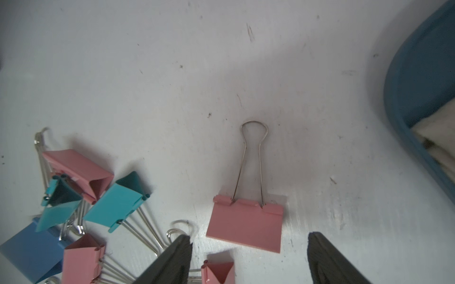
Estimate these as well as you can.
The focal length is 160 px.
Operator: After mirroring the image left-to-right, is the blue tray near column 419, row 88 on the left or right side?
Robot: left
Operator: Would moving the blue clip near column 124, row 197 a bit to the left, as the camera sees it, bring it sideways closer to the pink binder clip near column 245, row 223?
Robot: no
Operator: From the middle of the image, which direction, left or right, should a sideways sweep go so that it reaches the border having never met the blue clip near column 124, row 197?
Robot: right
Operator: If you stood behind the camera looking the way it points, which hand would be on the side of the blue tray near column 419, row 88: right or left?
Robot: right
